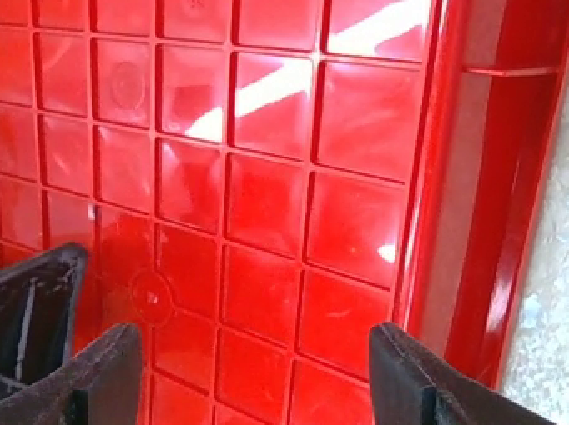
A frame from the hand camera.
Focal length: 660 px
Question: How far forward must the end effector still travel before its fingertips come level with the red tray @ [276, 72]? Spell it out.
Answer: five inches

